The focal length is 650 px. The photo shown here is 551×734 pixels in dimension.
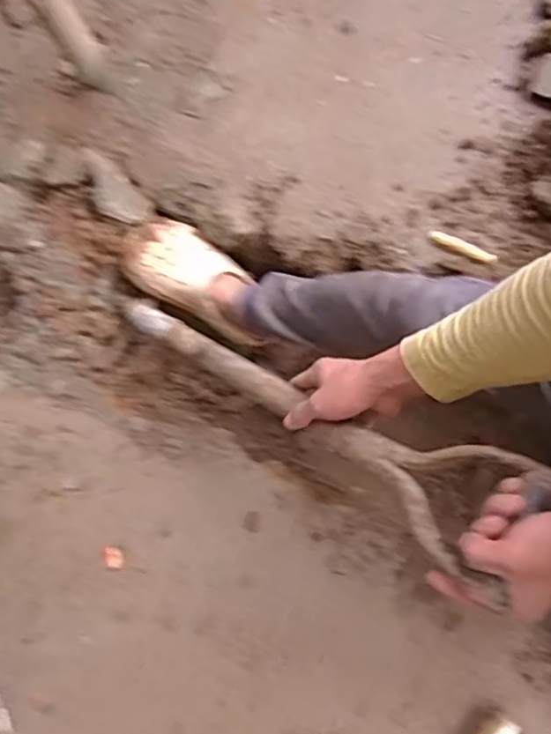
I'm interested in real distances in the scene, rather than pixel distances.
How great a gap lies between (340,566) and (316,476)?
0.245 meters

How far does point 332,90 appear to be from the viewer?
100.9cm

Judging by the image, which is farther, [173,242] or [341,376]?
[173,242]

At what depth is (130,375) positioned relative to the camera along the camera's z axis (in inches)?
40.99

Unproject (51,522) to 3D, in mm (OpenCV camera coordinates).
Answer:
(-285, 203, 882)

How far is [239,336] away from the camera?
103.7cm

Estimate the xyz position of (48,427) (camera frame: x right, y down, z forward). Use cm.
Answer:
(-31.0, 8.6, 95.2)

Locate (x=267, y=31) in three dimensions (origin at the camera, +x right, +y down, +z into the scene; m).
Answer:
(-0.007, -0.539, 1.065)

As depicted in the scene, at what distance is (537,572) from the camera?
0.438 m

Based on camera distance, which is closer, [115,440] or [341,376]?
[341,376]

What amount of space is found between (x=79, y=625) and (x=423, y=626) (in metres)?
0.428

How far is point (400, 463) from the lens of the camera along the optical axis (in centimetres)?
57.5

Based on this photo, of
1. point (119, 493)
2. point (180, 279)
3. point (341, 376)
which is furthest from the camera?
point (180, 279)

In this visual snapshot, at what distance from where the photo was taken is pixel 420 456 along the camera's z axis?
0.564m

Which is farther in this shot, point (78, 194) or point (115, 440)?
point (78, 194)

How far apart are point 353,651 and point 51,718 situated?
1.223 feet

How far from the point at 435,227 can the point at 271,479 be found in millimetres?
429

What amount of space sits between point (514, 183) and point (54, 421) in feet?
2.409

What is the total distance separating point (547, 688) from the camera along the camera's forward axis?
755 millimetres

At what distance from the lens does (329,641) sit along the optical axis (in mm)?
801

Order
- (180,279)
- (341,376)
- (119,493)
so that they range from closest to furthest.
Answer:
(341,376) → (119,493) → (180,279)

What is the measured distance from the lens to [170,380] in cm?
111.1

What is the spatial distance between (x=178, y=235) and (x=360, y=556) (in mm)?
530
